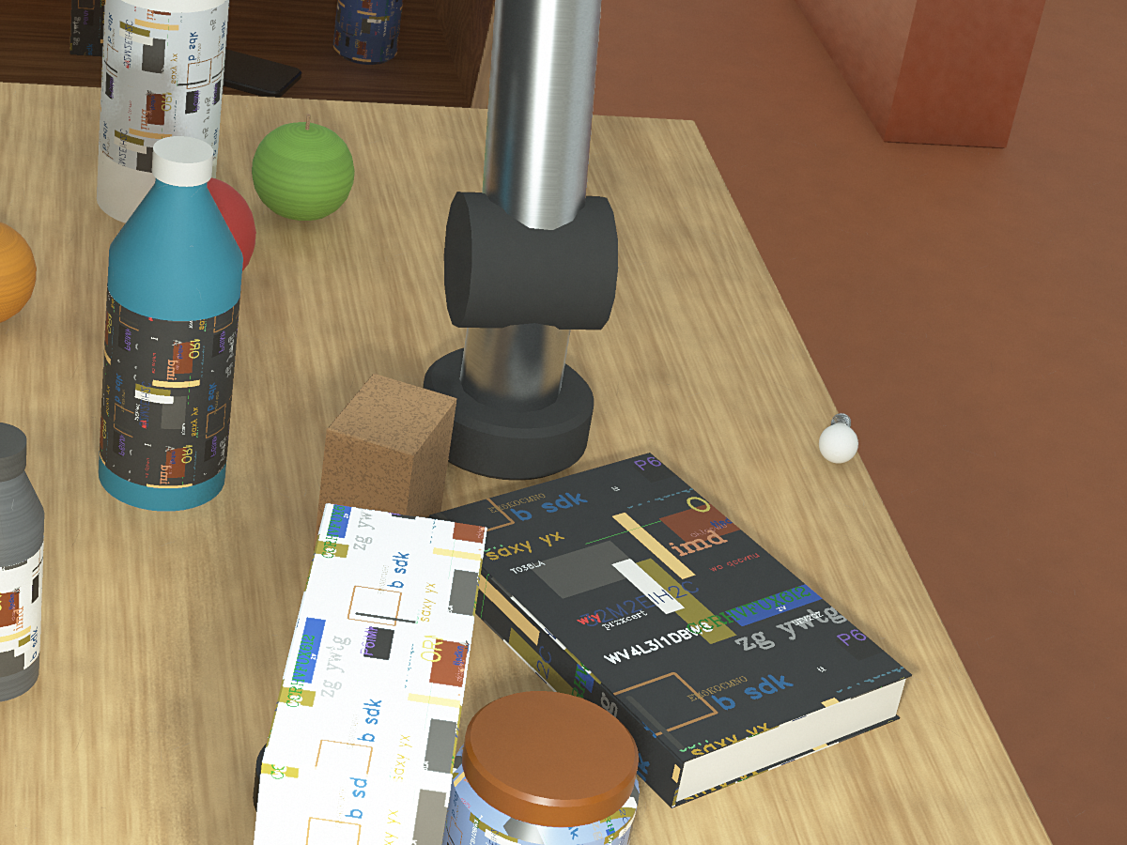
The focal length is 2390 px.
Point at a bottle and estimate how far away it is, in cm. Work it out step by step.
Location: (170, 339)
Opposite edges: (158, 510), (184, 136)
Size in the image = sqrt((184 - 158)^2 + (510 - 136)^2) = 375 px
Real size: about 20.4 cm
Distance = focal length * real size / size in the image = 2390 * 20.4 / 375 = 130.0 cm
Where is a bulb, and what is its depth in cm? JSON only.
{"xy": [839, 440], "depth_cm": 139.9}
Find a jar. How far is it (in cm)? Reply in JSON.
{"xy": [543, 775], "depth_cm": 97.2}
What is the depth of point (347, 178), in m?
1.55
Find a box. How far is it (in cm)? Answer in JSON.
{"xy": [388, 450], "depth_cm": 121.7}
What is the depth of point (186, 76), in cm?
148.3
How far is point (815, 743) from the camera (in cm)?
118.3
